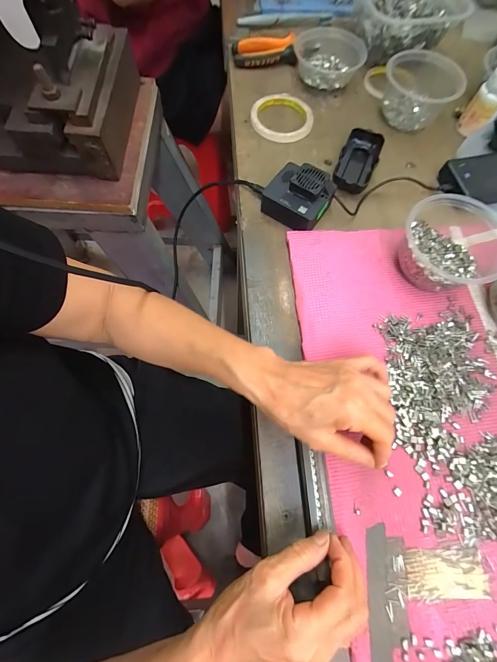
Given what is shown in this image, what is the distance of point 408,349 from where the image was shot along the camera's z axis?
34.2 cm

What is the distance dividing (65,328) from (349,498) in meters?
0.32

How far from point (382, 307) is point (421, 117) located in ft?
1.16

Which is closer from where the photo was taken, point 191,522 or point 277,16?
point 277,16

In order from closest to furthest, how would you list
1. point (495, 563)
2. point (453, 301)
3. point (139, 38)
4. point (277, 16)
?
point (495, 563)
point (453, 301)
point (277, 16)
point (139, 38)

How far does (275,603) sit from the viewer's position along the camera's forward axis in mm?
221

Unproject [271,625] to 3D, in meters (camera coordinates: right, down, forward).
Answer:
(0.016, 0.205, 0.211)

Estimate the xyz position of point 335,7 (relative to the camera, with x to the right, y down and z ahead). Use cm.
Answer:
(16.5, -61.6, 57.6)

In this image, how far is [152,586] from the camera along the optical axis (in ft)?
1.47

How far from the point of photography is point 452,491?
0.30m

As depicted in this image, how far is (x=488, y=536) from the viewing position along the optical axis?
0.933 ft

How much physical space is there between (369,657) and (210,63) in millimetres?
1086

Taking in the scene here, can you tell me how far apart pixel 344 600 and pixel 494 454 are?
21.3 cm

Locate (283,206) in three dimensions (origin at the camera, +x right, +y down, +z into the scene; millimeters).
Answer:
(45, -160, 389)

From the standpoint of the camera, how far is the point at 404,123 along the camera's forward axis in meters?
0.48

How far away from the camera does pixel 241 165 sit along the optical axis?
1.437 feet

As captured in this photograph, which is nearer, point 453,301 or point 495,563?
point 495,563

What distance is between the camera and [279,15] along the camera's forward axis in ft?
1.81

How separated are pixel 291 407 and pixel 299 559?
0.12 metres

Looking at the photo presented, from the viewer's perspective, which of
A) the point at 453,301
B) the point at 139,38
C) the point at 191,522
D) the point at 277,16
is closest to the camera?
the point at 453,301

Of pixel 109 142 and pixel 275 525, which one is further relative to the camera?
pixel 109 142

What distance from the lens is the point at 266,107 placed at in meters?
0.48

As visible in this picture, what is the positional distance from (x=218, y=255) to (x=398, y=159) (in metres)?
0.64
